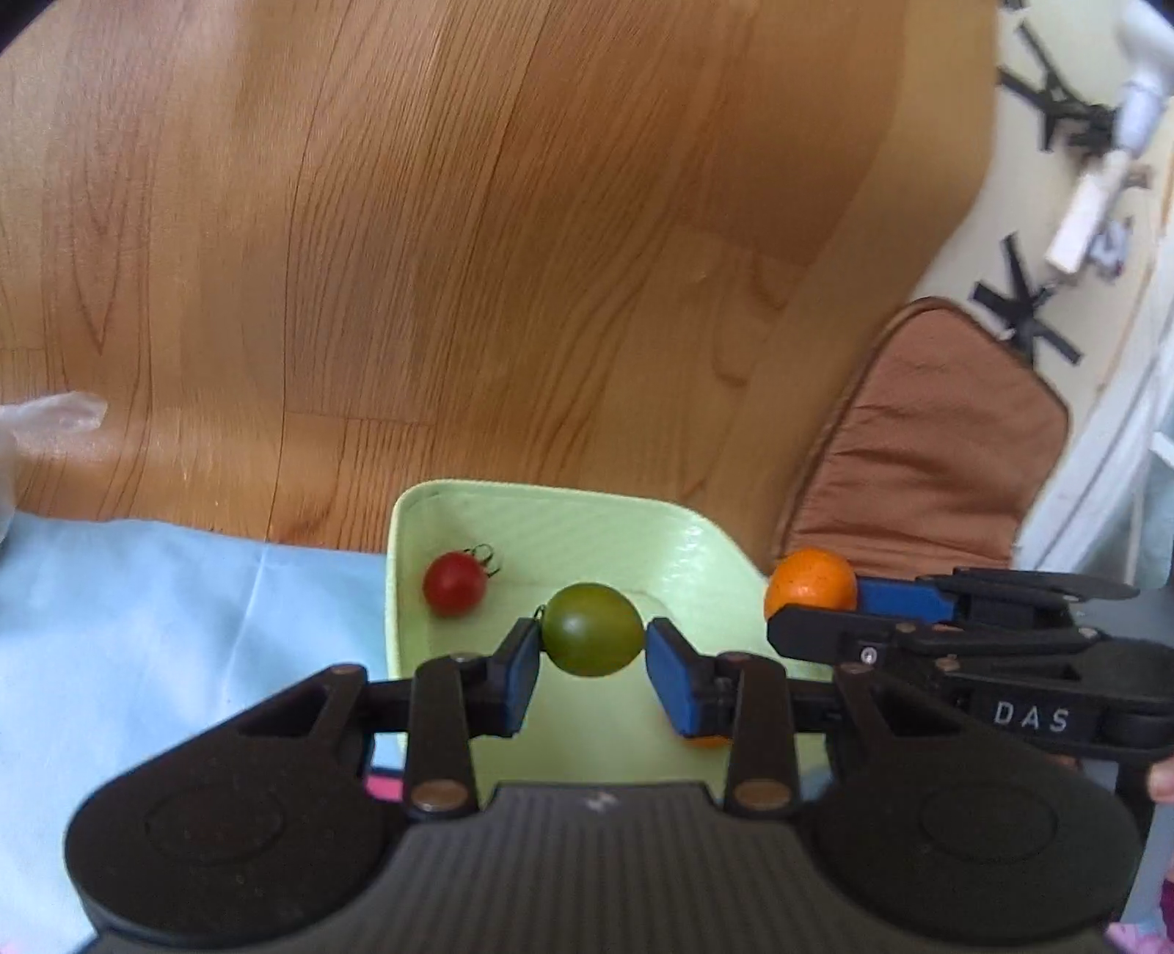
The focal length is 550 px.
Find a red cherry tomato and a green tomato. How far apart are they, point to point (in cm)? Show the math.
Red cherry tomato: pixel (456, 583), depth ≈ 23.5 cm
Green tomato: pixel (591, 629), depth ≈ 14.0 cm
Difference across the image ≈ 6.2 cm
Depth difference = 23.5 − 14.0 = 9.5 cm
Total distance = √(difference across the image² + depth difference²) = √(6.2² + 9.5²) = 11.3 cm
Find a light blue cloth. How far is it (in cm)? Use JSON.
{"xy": [183, 609], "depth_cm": 18.8}
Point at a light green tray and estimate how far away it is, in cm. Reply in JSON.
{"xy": [660, 529], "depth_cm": 29.7}
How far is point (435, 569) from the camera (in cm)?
23.6
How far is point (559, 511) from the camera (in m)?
0.277
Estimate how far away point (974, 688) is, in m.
0.107
